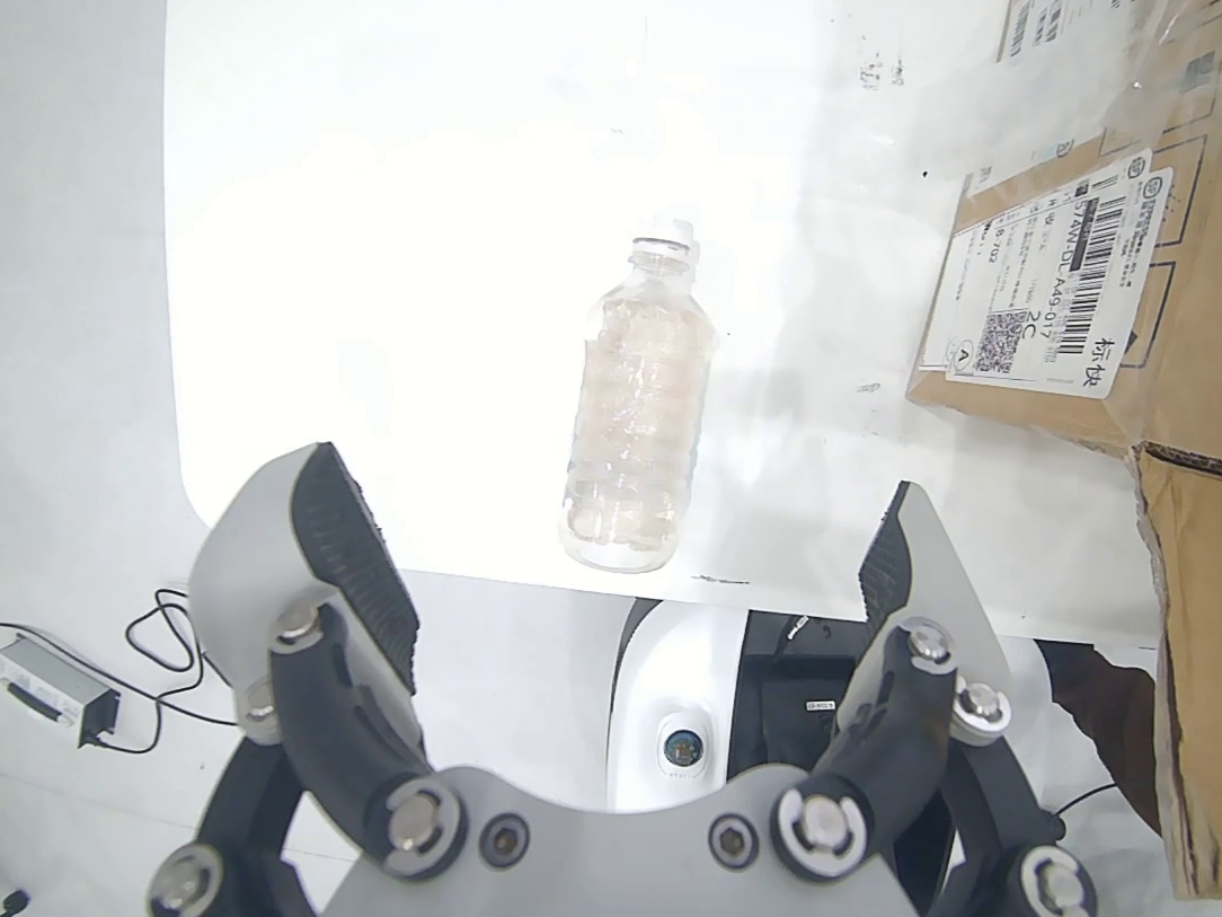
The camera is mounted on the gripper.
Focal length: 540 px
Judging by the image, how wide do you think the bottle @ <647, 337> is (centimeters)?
Approx. 6.4 cm.
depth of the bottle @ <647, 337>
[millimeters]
Approx. 263 mm.
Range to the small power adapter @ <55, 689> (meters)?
Approx. 1.051 m.
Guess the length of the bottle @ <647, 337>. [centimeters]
Approx. 19.9 cm.
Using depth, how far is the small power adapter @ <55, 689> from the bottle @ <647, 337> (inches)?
Approx. 61.3 in.
